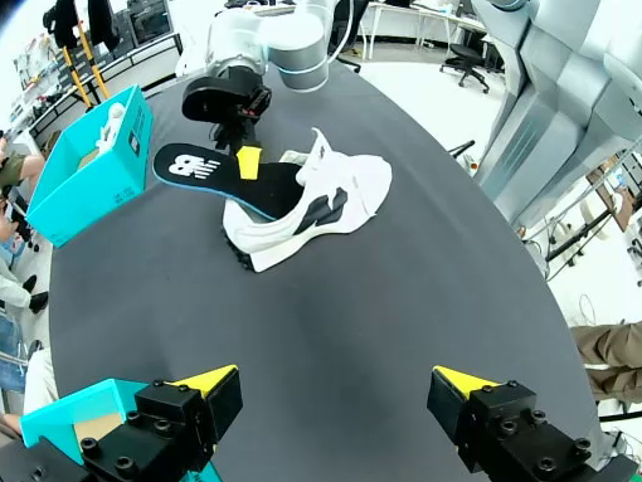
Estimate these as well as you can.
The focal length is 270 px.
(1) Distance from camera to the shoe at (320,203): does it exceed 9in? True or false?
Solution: true
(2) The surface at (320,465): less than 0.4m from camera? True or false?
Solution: true
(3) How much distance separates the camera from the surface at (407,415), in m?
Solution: Approximately 0.283m.
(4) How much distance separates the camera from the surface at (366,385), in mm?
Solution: That's 307mm.
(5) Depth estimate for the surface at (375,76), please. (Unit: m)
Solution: 2.259m.
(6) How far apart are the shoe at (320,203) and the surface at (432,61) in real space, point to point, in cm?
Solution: I get 372.1cm.
